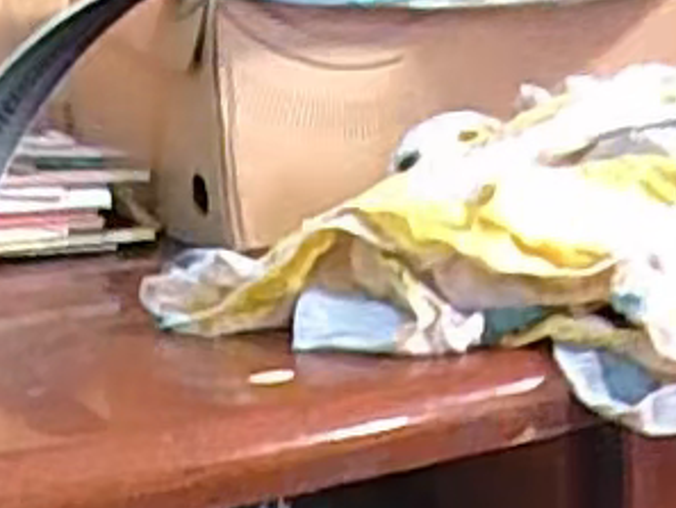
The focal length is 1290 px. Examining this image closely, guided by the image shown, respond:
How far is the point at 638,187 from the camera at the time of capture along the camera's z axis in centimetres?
52.2

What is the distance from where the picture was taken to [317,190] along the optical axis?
0.71 meters

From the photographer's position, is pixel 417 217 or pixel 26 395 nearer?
pixel 417 217

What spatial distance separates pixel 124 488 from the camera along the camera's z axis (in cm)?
36.4

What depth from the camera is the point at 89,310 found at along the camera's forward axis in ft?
2.40

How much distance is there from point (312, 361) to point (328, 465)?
0.07 m

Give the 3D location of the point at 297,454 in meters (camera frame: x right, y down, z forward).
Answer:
(-0.012, 0.061, 0.389)

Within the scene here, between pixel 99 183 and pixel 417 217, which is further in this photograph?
pixel 99 183

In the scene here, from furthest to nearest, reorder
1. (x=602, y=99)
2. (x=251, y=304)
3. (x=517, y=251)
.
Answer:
(x=602, y=99) → (x=251, y=304) → (x=517, y=251)

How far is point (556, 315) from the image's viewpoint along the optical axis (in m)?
0.45

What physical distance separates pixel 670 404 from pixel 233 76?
35.6 cm

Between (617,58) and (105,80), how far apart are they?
1.067 feet

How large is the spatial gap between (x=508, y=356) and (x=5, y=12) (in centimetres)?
63.4

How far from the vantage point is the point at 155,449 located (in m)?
0.37

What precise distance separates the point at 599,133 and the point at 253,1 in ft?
0.67

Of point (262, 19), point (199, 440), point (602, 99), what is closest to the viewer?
point (199, 440)

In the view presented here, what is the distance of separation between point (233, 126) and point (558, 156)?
191mm

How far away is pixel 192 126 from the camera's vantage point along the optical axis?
0.73m

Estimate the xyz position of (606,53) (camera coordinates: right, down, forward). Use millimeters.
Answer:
(167, -124, 808)

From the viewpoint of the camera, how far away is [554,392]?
43.6 cm

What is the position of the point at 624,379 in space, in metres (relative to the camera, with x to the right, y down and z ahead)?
(0.097, 0.042, 0.433)

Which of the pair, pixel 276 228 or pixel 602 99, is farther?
pixel 276 228

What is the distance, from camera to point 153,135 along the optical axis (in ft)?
2.43
